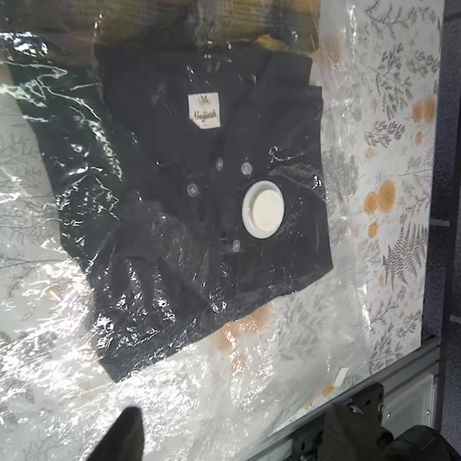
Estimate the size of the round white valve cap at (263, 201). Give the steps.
Actual size ≈ 5.2 cm
Edge pixels: (263, 180), (263, 238)
Size in pixels = 238 - 180 = 58 px
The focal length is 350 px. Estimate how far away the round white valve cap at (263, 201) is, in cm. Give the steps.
Depth = focal length × actual size / size in pixels = 350 × 5.2 / 58 = 31.4 cm
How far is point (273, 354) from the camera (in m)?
0.42
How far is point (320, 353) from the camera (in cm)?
47.0
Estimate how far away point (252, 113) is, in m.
0.31
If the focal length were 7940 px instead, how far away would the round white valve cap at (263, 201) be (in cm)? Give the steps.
Depth = focal length × actual size / size in pixels = 7940 × 5.2 / 58 = 711.9 cm
